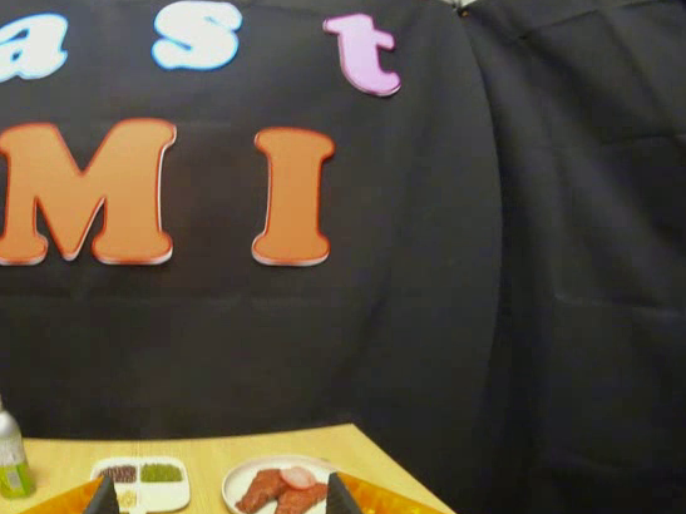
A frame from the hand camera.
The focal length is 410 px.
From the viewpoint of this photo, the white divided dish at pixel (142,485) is 0.441 meters away.
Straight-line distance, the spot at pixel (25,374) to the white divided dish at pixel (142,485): 0.396 meters.
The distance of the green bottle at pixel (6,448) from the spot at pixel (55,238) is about 0.451 meters.
